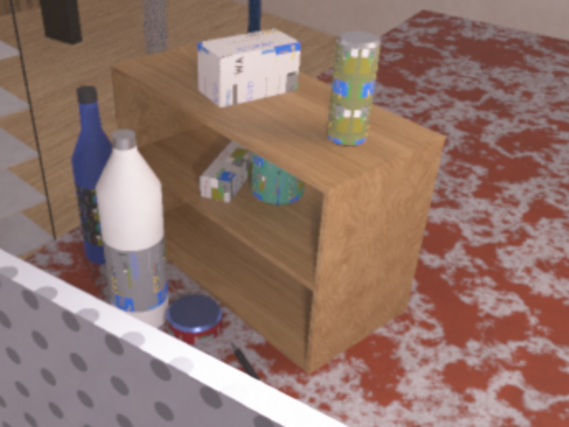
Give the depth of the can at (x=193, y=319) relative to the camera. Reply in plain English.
The z-distance from the camera to the can at (x=193, y=319) is 1007 mm.
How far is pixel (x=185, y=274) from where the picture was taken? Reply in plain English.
Pixel (x=185, y=274) sits 1149 mm from the camera.
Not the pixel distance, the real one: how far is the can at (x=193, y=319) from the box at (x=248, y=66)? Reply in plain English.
The vector from the can at (x=193, y=319) to the box at (x=248, y=66) has a length of 373 mm.
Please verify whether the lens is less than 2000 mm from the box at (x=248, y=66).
Yes
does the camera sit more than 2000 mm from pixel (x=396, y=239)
No
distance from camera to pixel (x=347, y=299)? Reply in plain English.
Measured from the camera, pixel (x=347, y=299) is 951 mm away.
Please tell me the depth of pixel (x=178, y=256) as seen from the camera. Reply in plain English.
Pixel (x=178, y=256) is at a depth of 1179 mm.
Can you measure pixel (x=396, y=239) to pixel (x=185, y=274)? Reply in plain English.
distance from pixel (x=396, y=239) to pixel (x=185, y=274) is roughly 378 mm
